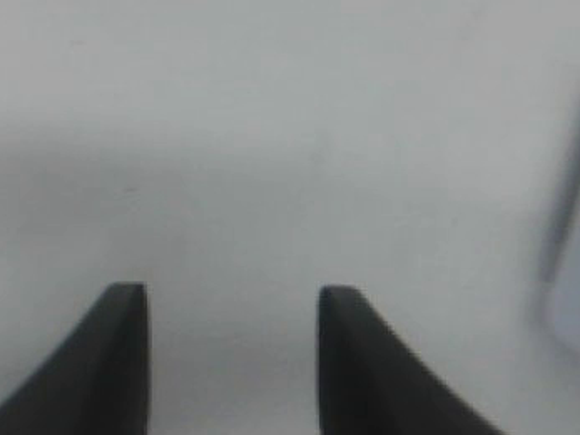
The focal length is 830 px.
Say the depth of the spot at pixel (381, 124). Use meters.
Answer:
0.273
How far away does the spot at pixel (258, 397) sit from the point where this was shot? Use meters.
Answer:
0.290
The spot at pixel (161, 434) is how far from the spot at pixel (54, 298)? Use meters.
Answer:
0.061
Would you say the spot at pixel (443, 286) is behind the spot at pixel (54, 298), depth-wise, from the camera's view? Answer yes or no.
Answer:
Yes.
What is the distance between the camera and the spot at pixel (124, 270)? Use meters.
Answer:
0.259
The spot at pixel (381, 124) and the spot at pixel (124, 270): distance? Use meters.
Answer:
0.095
